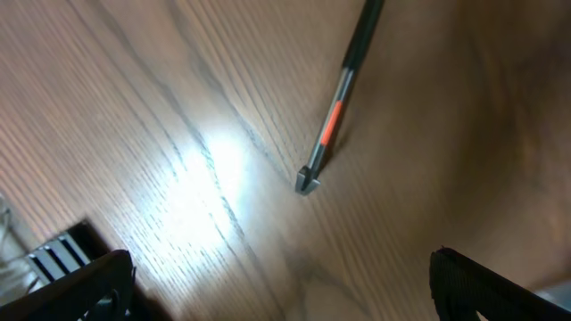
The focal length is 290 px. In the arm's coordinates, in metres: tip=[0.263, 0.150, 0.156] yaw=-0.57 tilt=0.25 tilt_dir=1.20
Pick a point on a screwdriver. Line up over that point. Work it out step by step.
Screwdriver: pixel (308, 183)
Going straight down, the gripper lands at: (296, 158)
Error right in the picture ≈ 0.011 m
Error up in the picture ≈ -0.018 m
Picture right, in the arm's axes = (cos(yaw), sin(yaw)) = (cos(-0.57), sin(-0.57)) = (0.842, -0.540)
Picture up, in the arm's axes = (-sin(yaw), cos(yaw)) = (0.540, 0.842)
Move = error right × picture right + error up × picture up = 0.011 × (0.842, -0.540) + (-0.018) × (0.540, 0.842) = (0.000, -0.021) m
New position = tip + move = (0.263, 0.150) + (0.000, -0.021) = (0.263, 0.129) m
Distance to move = √(0.000² + (-0.021)²) = 0.021 m
Lined up before the move (within 0.02 m)? 0.021 ≥ 0.02, so no
